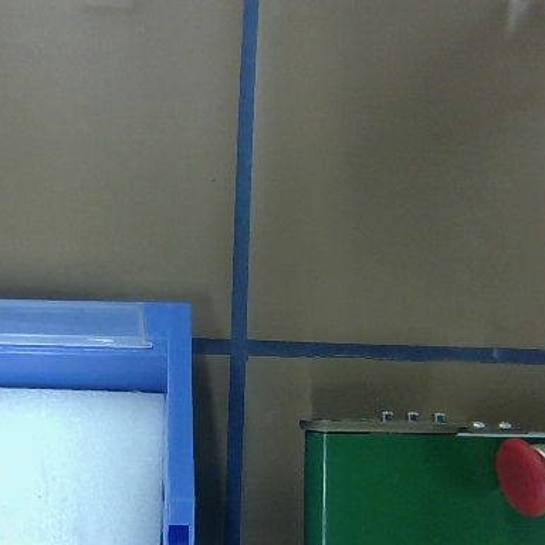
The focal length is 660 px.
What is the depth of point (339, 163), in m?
0.426
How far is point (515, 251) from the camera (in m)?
0.427
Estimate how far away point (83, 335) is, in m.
0.354
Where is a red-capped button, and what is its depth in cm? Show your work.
Pixel: (525, 474)
Endpoints: (525, 442), (525, 514)
Apparent size = 514 - 442 = 72 px
True size ≈ 3.8 cm
Depth = focal length * true size / apparent size = 660 * 3.8 / 72 = 34.8 cm
